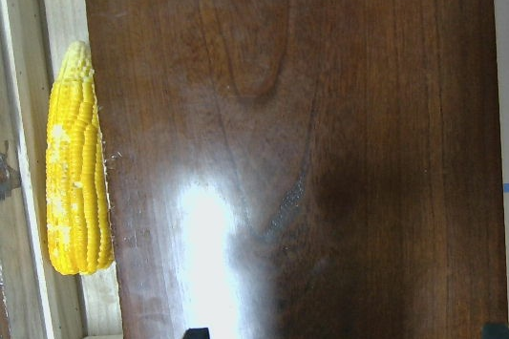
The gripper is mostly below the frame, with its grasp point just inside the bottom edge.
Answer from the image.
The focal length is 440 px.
Across and up/down, how far is the corn from where the TCP is pointing in inches? Answer in JSON. Positive means right and down.
Answer: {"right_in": -7.6, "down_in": -1.4}
How far do the arm's fingertips sit from the drawer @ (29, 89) in inches? Answer in JSON.
Answer: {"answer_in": 13.6}
How much approach distance remains between the fingertips and the corn in inches? Answer in JSON.
Answer: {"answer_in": 7.5}
